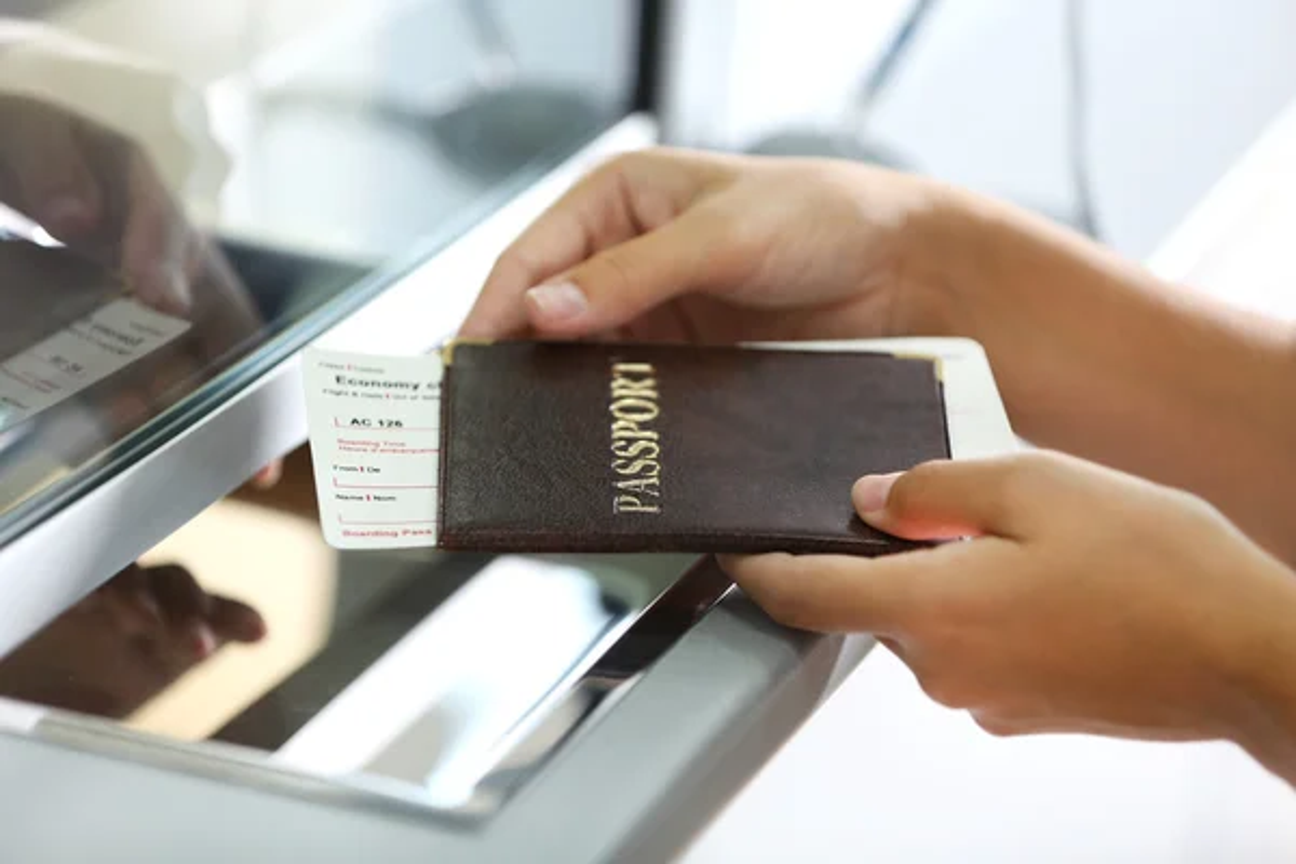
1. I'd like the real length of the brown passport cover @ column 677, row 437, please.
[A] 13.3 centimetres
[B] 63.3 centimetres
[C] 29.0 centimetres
[A]
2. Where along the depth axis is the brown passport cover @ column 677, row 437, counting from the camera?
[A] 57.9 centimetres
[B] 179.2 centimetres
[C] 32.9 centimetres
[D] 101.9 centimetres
[A]
